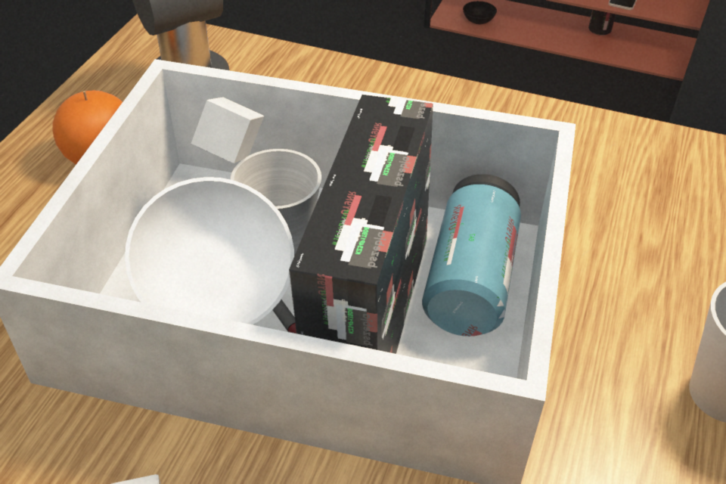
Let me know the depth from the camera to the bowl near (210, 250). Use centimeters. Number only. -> 70.7
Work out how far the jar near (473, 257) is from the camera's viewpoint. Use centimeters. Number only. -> 70.0
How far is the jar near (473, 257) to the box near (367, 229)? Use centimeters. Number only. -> 14.2
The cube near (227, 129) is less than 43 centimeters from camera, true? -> no
